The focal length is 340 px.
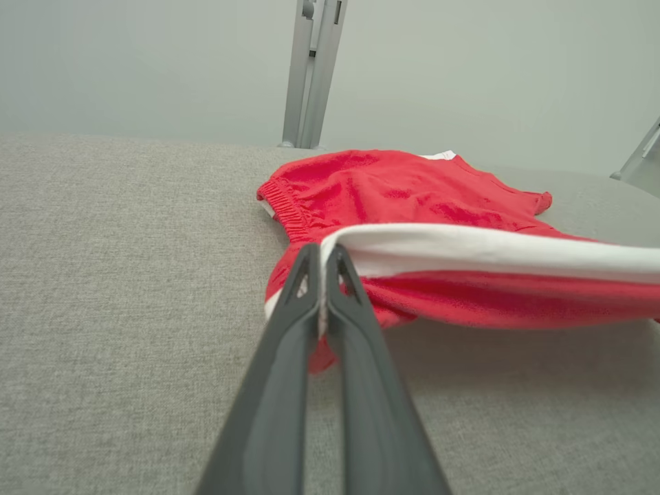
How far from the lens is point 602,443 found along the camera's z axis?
17.5cm

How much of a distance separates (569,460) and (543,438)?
14 millimetres

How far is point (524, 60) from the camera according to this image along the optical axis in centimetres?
67.1

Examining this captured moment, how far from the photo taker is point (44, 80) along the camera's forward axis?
0.503 meters

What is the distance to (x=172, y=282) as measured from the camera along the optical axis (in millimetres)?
188

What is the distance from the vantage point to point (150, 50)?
518mm

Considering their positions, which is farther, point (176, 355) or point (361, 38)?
point (361, 38)

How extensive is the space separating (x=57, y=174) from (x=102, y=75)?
39.6cm

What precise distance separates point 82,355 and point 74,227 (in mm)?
99

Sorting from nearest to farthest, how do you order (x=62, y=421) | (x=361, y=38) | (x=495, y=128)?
(x=62, y=421), (x=361, y=38), (x=495, y=128)

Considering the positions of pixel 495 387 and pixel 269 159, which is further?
pixel 269 159

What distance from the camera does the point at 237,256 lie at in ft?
0.700

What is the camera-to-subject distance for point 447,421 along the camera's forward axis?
16.6 cm

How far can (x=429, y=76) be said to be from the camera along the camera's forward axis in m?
0.647

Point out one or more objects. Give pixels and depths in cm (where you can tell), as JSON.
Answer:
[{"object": "metal post", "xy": [320, 69], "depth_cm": 59.9}, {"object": "waistband", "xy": [323, 276]}]

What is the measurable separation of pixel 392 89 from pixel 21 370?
0.679 m

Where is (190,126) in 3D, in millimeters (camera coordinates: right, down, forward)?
(-265, -231, 613)

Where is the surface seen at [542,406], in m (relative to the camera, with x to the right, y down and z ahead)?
(0.112, 0.084, 0.182)
